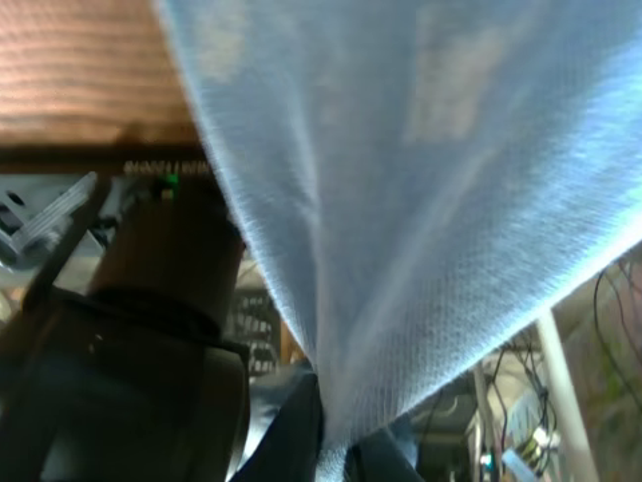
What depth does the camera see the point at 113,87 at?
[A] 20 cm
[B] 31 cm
[A] 20 cm
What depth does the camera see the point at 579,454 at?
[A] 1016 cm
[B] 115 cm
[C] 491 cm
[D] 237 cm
[B] 115 cm
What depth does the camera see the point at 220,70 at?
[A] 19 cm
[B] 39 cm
[A] 19 cm
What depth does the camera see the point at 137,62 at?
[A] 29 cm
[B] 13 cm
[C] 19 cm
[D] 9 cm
[C] 19 cm
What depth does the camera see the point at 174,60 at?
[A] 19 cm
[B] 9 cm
[A] 19 cm
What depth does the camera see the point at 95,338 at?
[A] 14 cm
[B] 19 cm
[A] 14 cm
